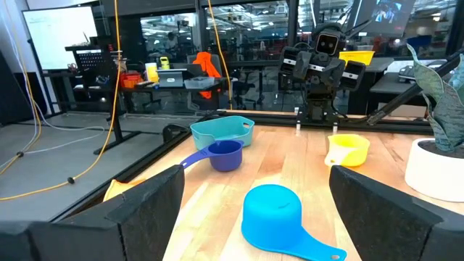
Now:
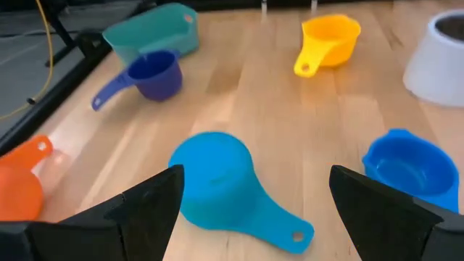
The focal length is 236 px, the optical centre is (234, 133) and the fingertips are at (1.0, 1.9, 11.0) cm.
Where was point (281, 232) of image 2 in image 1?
[322, 255]
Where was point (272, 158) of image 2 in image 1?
[311, 214]
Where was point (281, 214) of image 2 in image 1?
[321, 244]
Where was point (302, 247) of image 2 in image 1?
out of view
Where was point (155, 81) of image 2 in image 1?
[227, 156]
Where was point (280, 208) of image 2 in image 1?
[319, 242]
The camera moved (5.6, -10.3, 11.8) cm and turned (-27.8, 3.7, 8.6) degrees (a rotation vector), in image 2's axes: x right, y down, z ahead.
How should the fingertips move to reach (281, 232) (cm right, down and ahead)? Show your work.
Same point in image 1: (322, 255)
Lens distortion: small
Corrected for the turn = (322, 255) rotated by (27.8, -3.7, -8.6) degrees = (304, 119)
Parallax in y = 119 - 232 = -113 px
Pixels from centre = 119 - 133 = -14 px
Depth = (focal length * move down - pixels from centre * move ahead) / parallax = (236 * (-10.3) - (-14) * 11.8) / (-113) = (-2430.8 - (-165.2)) / (-113) = -2265.6 / (-113) = 20.0 cm
Right of the camera: about 4.1 cm
Down from the camera: about 8.5 cm
Offset = (right, down, depth) - fingertips = (4.1, 8.5, 20.0) - (1.0, 1.9, 11.0) = (3.1, 6.6, 9.0) cm
Would closing now pinch that exact spot? no
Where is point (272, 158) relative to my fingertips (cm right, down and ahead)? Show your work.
Same point in image 1: (311, 214)
Lens distortion: small
Corrected for the turn = (311, 214) rotated by (27.8, -3.7, -8.6) degrees = (294, 86)
Parallax in y = 86 - 158 = -72 px
Pixels from centre = 86 - 133 = -47 px
Depth = (focal length * move down - pixels from centre * move ahead) / parallax = (236 * (-10.3) - (-47) * 11.8) / (-72) = (-2430.8 - (-554.6)) / (-72) = -1876.2 / (-72) = 26.1 cm
Right of the camera = (x - centre x) * depth / focal length = (272 - 234) * 26.1 / 236 = 4.2 cm
Down from the camera = (y - centre y) * depth / focal length = (158 - 133) * 26.1 / 236 = 2.8 cm
Offset = (right, down, depth) - fingertips = (4.2, 2.8, 26.1) - (1.0, 1.9, 11.0) = (3.2, 0.9, 15.1) cm
Would closing now pinch that exact spot? no
